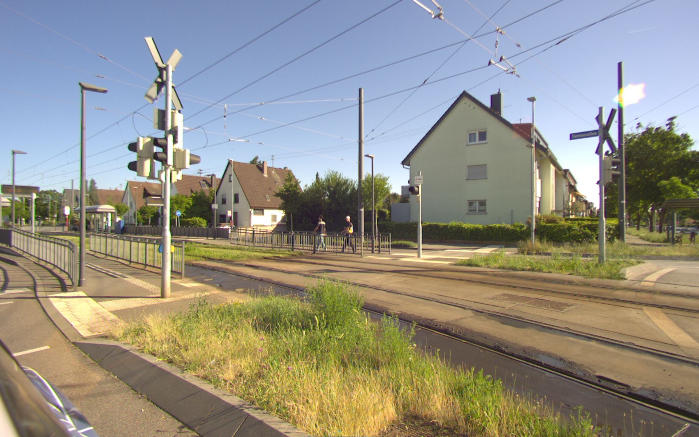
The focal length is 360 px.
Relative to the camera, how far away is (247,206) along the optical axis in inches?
1908

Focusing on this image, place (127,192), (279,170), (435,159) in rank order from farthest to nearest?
(127,192) > (279,170) > (435,159)

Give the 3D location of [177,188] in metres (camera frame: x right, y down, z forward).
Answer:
(-28.11, -4.70, 61.48)

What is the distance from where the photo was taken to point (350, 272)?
1079 cm

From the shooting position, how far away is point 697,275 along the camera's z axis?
9.21 m

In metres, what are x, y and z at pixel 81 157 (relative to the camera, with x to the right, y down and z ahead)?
(-6.03, -1.33, 8.33)

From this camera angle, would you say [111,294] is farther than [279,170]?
No

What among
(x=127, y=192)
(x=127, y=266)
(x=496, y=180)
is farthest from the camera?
(x=127, y=192)

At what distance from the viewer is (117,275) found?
10.2m

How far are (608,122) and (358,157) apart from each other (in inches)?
662

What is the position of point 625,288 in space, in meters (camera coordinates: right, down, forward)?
(5.98, 1.48, 7.72)

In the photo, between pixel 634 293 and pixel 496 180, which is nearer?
pixel 634 293

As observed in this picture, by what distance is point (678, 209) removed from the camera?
3061 cm

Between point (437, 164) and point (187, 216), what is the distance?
34857 mm

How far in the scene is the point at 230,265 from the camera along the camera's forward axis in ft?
40.5

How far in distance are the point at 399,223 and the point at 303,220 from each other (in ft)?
33.6

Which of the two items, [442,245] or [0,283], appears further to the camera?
[442,245]

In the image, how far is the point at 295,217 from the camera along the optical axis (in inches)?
1375

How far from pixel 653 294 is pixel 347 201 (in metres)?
24.7

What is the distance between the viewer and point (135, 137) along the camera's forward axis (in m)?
6.84

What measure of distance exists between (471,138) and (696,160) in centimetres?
2324

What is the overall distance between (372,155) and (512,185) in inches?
613

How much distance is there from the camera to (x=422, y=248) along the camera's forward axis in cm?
2214
